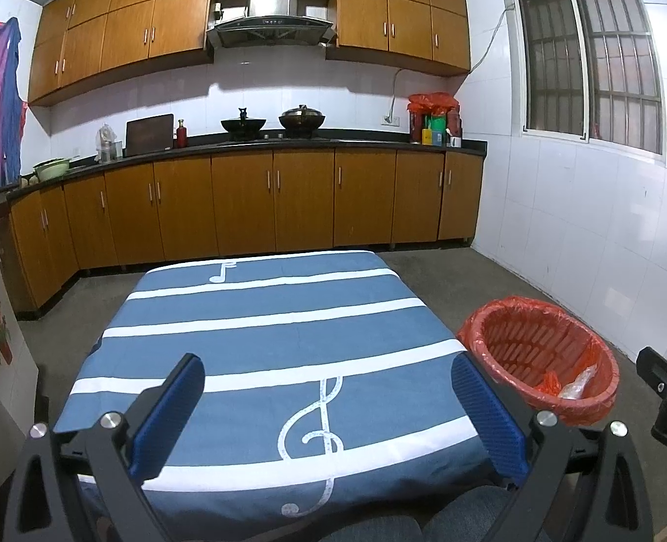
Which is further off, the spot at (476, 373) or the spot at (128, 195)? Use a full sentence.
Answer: Out of the spot at (476, 373) and the spot at (128, 195), the one further from the camera is the spot at (128, 195).
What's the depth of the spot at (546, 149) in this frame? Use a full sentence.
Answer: The distance between the camera and the spot at (546, 149) comes out to 1.38m.
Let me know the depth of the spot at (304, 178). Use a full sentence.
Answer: Along the camera's viewing axis, the spot at (304, 178) is 1.77m out.
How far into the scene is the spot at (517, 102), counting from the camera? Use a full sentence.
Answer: The camera is separated from the spot at (517, 102) by 1.56m.
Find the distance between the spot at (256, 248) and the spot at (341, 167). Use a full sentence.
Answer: Measured in 3D, the distance from the spot at (256, 248) to the spot at (341, 167) is 0.74m.
